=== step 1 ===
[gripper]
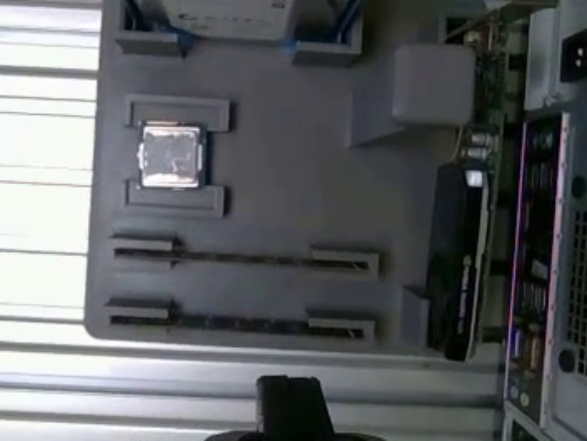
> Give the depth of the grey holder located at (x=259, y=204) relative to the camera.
0.368m
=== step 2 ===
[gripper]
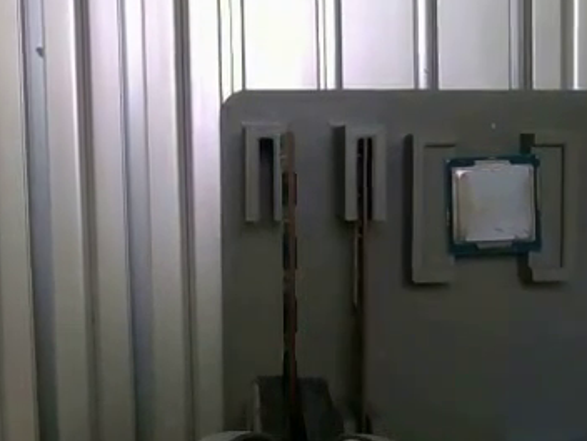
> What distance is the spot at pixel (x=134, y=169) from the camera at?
0.259m
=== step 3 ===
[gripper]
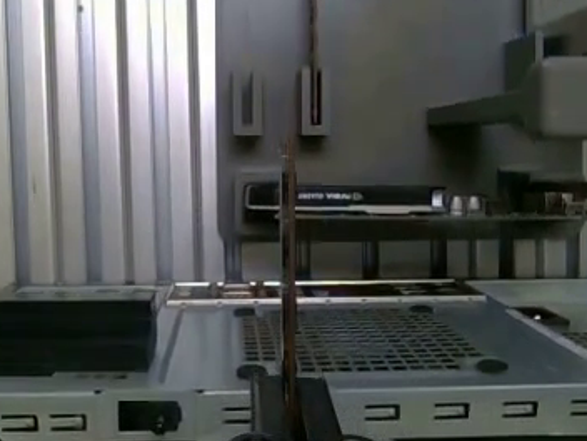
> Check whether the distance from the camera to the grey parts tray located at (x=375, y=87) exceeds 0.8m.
no
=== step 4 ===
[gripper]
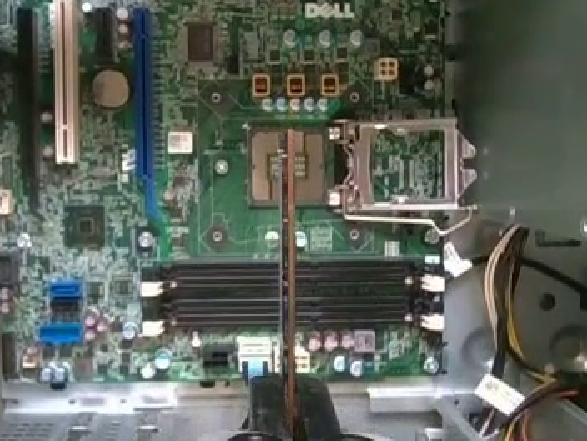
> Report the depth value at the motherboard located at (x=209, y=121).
0.352m
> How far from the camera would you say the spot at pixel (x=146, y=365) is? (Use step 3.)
0.220m
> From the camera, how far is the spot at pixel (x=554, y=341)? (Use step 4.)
0.395m
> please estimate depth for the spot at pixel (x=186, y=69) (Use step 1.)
0.359m
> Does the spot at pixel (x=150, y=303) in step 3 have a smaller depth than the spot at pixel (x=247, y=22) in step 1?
yes
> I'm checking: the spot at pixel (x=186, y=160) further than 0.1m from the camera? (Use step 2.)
yes
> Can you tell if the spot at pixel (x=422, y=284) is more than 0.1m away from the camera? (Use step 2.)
yes
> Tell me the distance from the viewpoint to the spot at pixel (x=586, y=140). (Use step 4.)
0.242m
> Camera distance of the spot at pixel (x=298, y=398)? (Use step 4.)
0.157m
